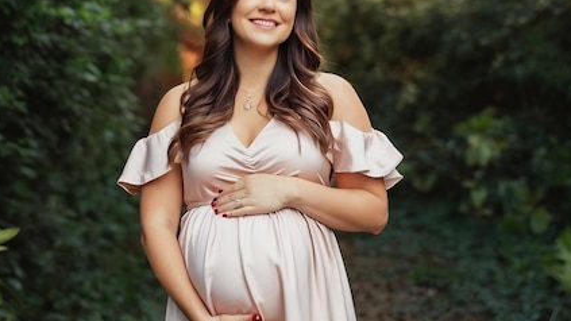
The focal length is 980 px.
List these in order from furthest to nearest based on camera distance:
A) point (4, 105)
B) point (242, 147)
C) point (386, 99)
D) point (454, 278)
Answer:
1. point (386, 99)
2. point (454, 278)
3. point (4, 105)
4. point (242, 147)

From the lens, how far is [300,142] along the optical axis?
2.54 metres

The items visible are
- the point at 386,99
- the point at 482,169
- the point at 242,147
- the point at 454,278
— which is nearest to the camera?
the point at 242,147

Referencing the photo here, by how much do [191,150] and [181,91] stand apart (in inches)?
8.7

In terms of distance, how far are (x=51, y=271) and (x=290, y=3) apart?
373 centimetres

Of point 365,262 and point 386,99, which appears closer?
point 365,262

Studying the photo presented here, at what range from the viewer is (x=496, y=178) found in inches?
368

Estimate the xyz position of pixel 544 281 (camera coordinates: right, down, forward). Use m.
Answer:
(1.77, 0.83, 6.77)

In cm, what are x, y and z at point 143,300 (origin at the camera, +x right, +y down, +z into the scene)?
(-99, 98, 686)

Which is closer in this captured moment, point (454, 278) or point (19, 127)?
point (19, 127)

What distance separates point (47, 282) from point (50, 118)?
43.8 inches

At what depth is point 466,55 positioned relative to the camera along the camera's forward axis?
10.1 metres

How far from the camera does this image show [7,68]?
14.5ft

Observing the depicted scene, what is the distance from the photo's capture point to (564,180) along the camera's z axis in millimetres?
7668

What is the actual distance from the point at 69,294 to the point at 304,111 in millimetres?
3993

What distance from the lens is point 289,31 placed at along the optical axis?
8.56 feet

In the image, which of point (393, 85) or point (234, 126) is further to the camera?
point (393, 85)

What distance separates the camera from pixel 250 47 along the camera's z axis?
265 cm

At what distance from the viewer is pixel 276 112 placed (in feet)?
8.33

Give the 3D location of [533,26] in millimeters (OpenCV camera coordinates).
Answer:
(2183, -1181, 8642)

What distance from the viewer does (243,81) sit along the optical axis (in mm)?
2662

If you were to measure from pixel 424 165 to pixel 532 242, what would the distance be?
10.4 ft

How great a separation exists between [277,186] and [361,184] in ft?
0.88
